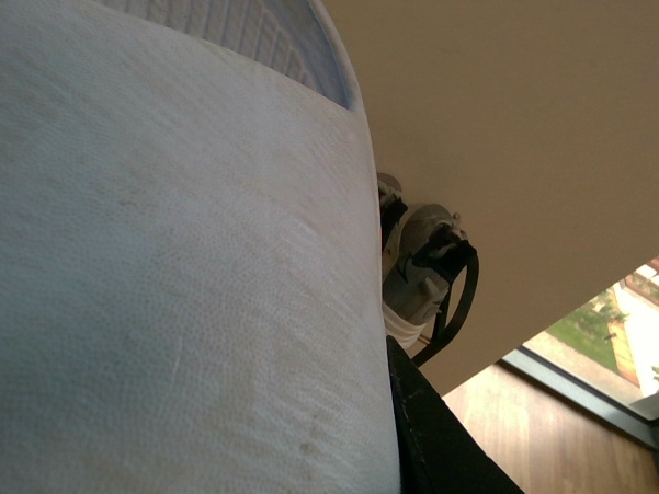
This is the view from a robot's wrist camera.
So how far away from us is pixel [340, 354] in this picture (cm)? 6.9cm
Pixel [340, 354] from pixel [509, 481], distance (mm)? 30mm
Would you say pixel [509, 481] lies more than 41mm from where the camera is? yep
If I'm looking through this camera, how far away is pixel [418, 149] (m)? 0.396m
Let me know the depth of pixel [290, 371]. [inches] 2.4in
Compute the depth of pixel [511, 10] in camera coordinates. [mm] 315mm
